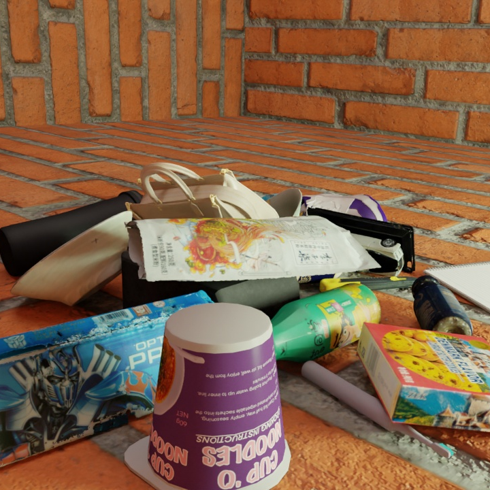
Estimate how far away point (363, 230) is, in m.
0.97
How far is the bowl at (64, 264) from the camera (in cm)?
80.0
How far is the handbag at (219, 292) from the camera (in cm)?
79.8
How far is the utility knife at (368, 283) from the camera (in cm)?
93.1
